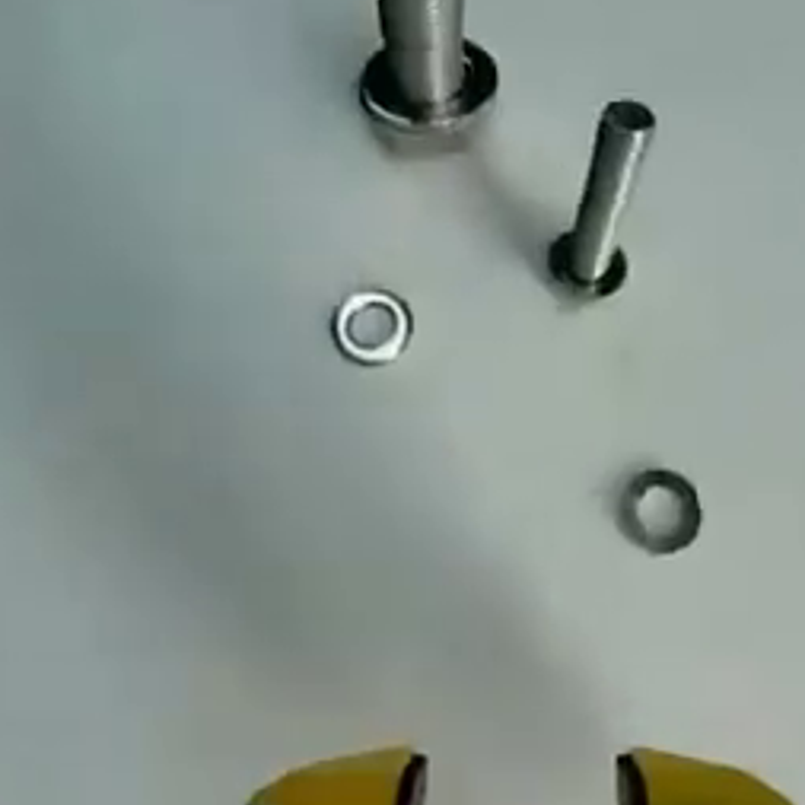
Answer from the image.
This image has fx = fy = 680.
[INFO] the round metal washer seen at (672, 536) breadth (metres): 0.02
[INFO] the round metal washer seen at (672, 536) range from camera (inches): 6
